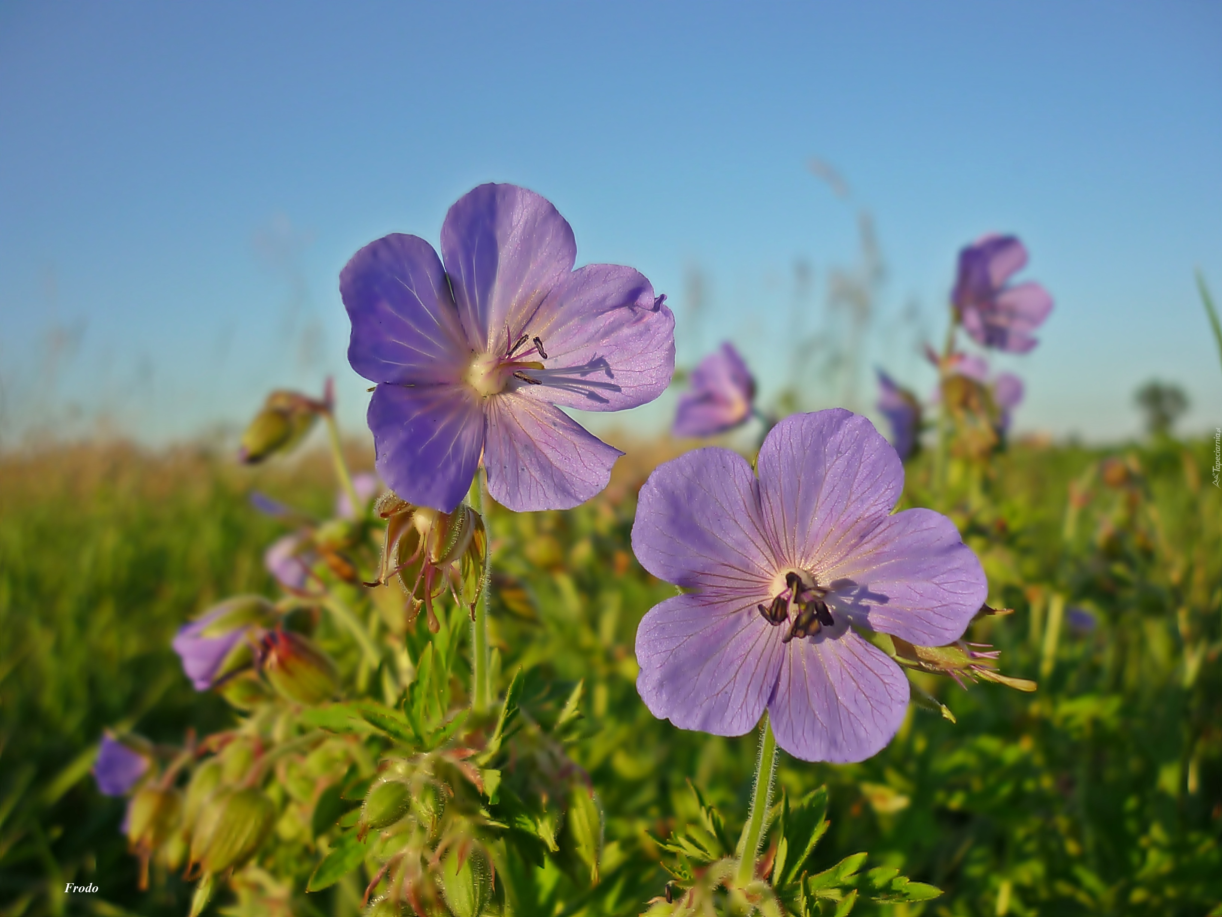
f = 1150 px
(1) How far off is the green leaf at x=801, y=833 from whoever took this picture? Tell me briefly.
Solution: The green leaf at x=801, y=833 sits about 138 mm away.
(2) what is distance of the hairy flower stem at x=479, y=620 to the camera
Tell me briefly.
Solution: It's roughly 136 mm from the lens.
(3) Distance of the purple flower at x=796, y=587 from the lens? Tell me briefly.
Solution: Estimated at 125 mm.
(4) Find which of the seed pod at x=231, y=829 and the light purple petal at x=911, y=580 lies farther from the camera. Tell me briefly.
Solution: The seed pod is further.
